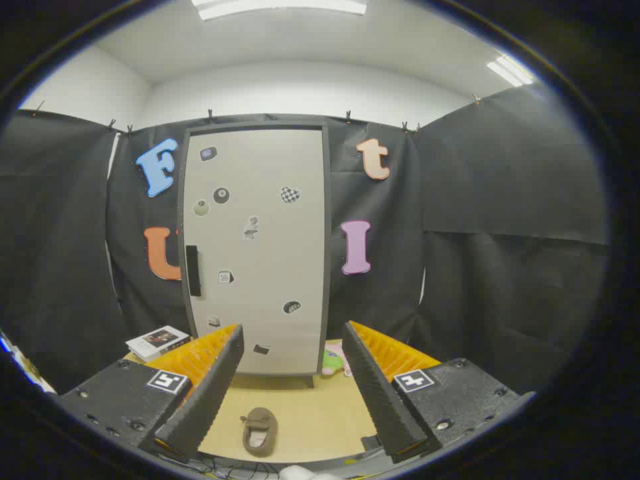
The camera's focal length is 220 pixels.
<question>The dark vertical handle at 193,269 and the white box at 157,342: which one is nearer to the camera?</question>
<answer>the dark vertical handle</answer>
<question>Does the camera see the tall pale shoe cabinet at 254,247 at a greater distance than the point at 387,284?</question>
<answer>no</answer>
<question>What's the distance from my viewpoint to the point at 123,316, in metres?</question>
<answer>0.773 m</answer>
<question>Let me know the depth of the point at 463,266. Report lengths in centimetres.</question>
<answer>91.4 cm</answer>
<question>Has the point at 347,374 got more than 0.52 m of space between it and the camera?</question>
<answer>yes</answer>
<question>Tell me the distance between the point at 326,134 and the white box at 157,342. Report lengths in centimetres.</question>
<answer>102.3 cm</answer>
